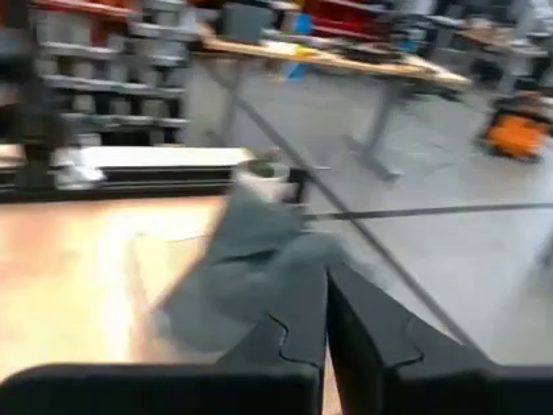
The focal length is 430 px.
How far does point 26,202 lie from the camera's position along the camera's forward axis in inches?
23.96

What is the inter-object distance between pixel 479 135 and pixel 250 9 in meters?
3.08

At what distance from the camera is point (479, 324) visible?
6.264 feet

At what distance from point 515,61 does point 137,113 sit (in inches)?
190.53

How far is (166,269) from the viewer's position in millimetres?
549

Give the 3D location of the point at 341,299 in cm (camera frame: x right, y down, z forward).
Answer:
(1.3, 1.8, 8.2)

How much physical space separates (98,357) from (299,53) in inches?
85.31

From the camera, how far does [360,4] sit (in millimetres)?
4492

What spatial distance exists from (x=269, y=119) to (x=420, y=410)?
11.695ft

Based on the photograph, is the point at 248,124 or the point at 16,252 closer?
the point at 16,252

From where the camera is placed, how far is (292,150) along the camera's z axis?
121.48 inches

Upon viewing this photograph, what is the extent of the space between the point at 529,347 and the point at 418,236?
806mm

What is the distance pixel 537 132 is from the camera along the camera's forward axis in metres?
3.78

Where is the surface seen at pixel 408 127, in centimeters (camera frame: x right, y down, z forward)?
(128.9, -78.3, 412.7)

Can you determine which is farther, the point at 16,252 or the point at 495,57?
the point at 495,57

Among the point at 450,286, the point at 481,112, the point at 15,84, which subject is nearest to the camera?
the point at 15,84

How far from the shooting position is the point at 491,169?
142.69 inches

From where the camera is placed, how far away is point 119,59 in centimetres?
206.9

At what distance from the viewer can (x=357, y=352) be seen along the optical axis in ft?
0.24

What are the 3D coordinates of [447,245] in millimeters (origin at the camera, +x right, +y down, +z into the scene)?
(979, 219, 2433)

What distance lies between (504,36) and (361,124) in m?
2.70

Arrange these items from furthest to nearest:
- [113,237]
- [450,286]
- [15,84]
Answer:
1. [450,286]
2. [113,237]
3. [15,84]

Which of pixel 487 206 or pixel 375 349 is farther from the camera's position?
pixel 487 206
